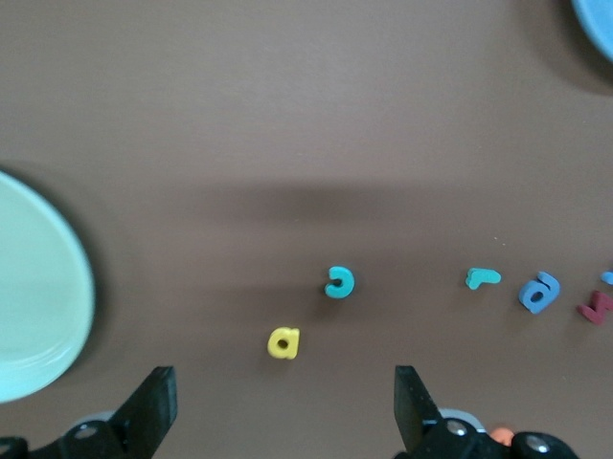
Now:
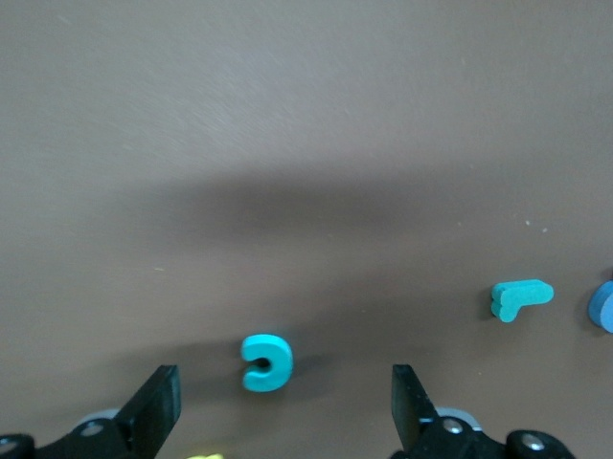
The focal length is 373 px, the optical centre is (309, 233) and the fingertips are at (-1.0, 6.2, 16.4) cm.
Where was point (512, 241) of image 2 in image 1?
[484, 246]
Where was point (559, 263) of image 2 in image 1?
[508, 264]
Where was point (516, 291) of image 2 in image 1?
[480, 273]
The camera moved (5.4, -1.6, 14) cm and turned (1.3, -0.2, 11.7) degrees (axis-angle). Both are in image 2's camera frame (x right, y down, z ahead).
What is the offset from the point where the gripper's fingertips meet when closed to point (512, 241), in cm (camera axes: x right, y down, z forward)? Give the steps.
Match in image 1: (484, 246)
Lens distortion: small
With the camera's turn undone = (484, 246) rotated by (-1.3, 0.2, -11.7) degrees = (485, 218)
Shift in x = 485 - 512 = -27 px
Pixels from centre = 485 - 309 = 176 px
Depth = (focal length * move right - pixels from centre * move ahead) / shift = (373 * 5.4 - 176 * 14) / (-27) = (2014.2 - 2464) / (-27) = -449.8 / (-27) = 16.7 cm
Right of the camera = (x - centre x) * depth / focal length = (512 - 309) * 16.7 / 373 = 9.1 cm
Down from the camera = (y - centre y) * depth / focal length = (241 - 233) * 16.7 / 373 = 0.4 cm
Offset = (right, down, depth) - fingertips = (9.1, 0.4, 16.7) - (-1.0, 6.2, 16.4) = (10.1, -5.8, 0.3) cm
Between the fingers? no
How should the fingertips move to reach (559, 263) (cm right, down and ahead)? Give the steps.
Match in image 1: (508, 264)
Lens distortion: small
With the camera's turn undone = (508, 264) rotated by (-1.3, 0.2, -11.7) degrees = (513, 231)
Shift in x = 513 - 559 = -46 px
Pixels from centre = 513 - 309 = 204 px
Depth = (focal length * move right - pixels from centre * move ahead) / shift = (373 * 5.4 - 204 * 14) / (-46) = (2014.2 - 2856) / (-46) = -841.8 / (-46) = 18.3 cm
Right of the camera ≈ 12.5 cm
Down from the camera ≈ 1.5 cm
Offset = (right, down, depth) - fingertips = (12.5, 1.5, 18.3) - (-1.0, 6.2, 16.4) = (13.5, -4.7, 1.9) cm
Between the fingers? no
